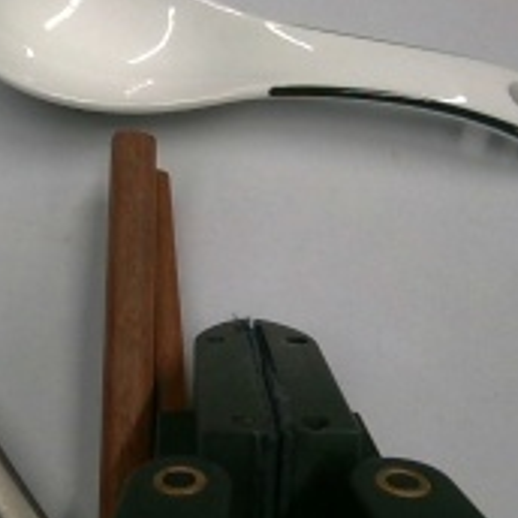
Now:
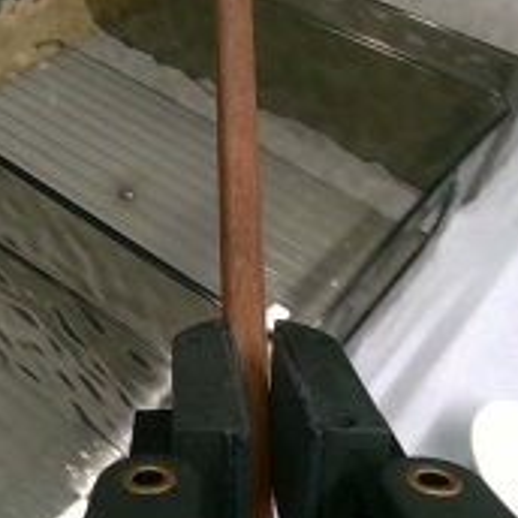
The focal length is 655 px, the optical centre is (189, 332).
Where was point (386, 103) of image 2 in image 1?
out of view
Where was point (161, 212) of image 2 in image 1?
out of view
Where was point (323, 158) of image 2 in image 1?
out of view
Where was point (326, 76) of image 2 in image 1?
out of view
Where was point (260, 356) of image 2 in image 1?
moved
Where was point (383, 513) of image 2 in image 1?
on the gripper
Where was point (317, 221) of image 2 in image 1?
out of view
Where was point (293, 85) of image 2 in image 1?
out of view
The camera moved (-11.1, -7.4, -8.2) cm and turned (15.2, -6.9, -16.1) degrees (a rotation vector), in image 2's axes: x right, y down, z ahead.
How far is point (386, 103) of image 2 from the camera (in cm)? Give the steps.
Same point in image 1: out of view, so can't triangulate
Depth by eye: about 28.5 cm
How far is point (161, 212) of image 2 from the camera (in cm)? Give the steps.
Same point in image 1: out of view, so can't triangulate
Depth by eye: about 30.4 cm
